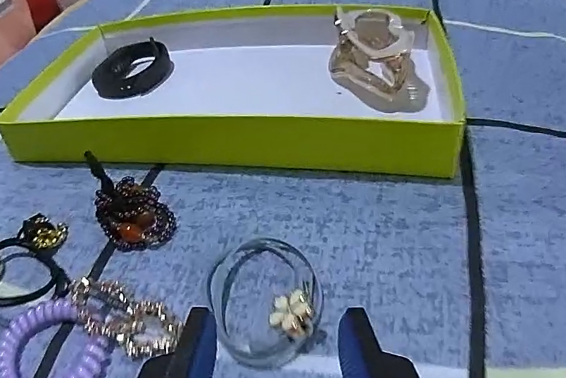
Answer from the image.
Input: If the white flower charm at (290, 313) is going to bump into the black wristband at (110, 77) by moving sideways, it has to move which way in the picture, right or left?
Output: Left.
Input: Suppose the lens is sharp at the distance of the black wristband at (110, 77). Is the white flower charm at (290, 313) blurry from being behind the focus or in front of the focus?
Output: In front of the focus.
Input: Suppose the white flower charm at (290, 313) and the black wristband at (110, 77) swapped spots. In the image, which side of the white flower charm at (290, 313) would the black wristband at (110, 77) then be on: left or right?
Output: Right.
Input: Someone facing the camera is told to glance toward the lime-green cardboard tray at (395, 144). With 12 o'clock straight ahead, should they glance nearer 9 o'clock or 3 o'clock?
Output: 9 o'clock.
